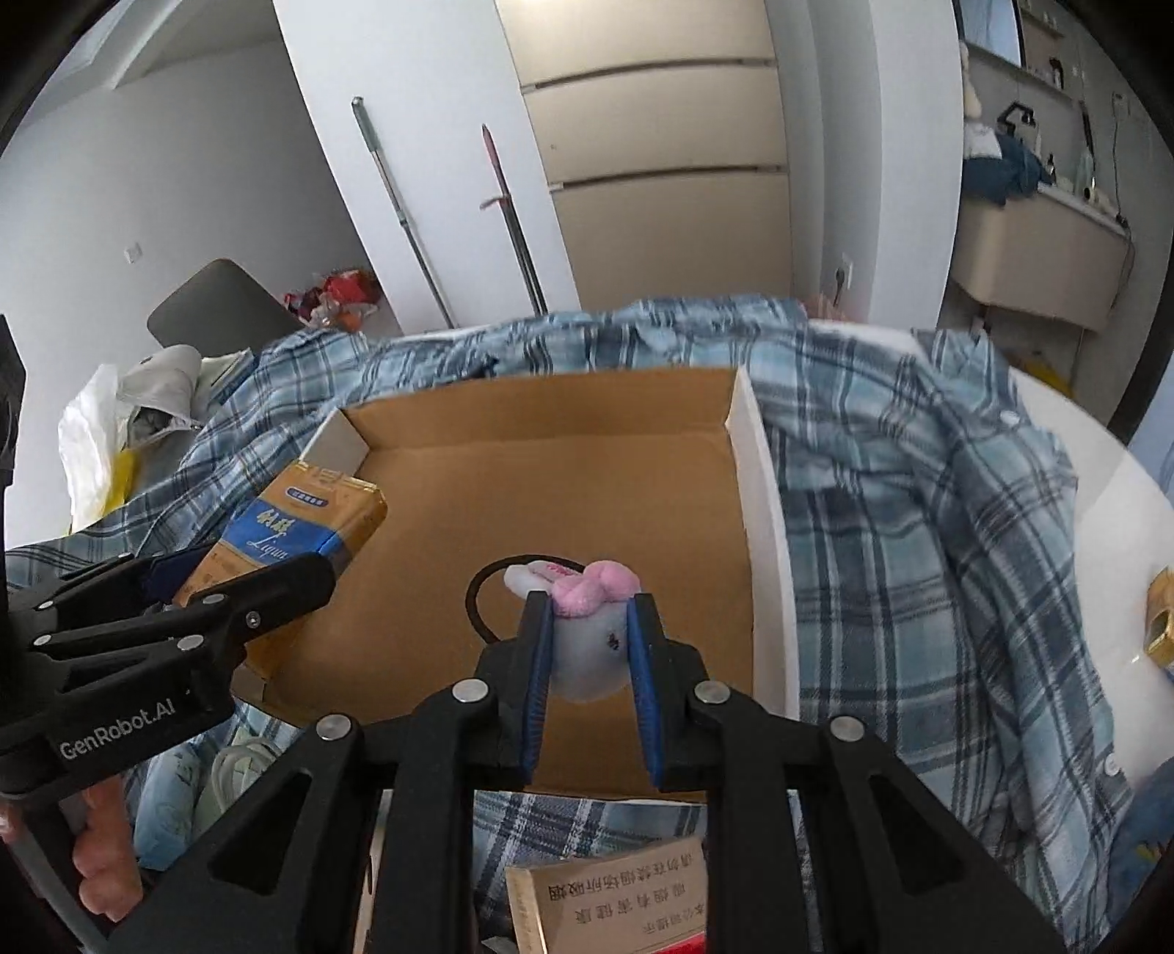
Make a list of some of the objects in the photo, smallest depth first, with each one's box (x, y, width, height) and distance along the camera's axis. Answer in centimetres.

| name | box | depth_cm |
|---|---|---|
| open cardboard box | [234, 368, 564, 430] | 21.8 |
| beige drawer cabinet | [553, 172, 239, 138] | 84.8 |
| long metal pole | [481, 124, 66, 192] | 100.9 |

